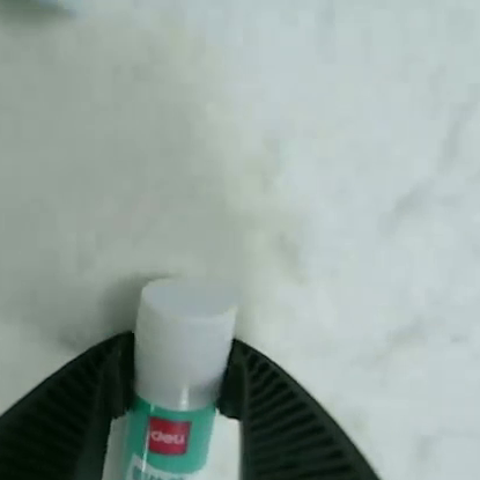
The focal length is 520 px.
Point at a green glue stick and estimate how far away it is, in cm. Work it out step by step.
Pixel: (175, 339)
Edge pixels: (131, 409), (212, 421)
Span in pixels = sqrt((212 - 131)**2 + (421 - 409)**2) = 82 px
True span ~ 1.9 cm
Depth = focal length * true span / span in pixels = 520 * 1.9 / 82 = 12.0 cm
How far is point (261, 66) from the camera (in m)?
0.11
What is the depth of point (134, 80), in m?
0.11
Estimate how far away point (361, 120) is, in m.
0.12
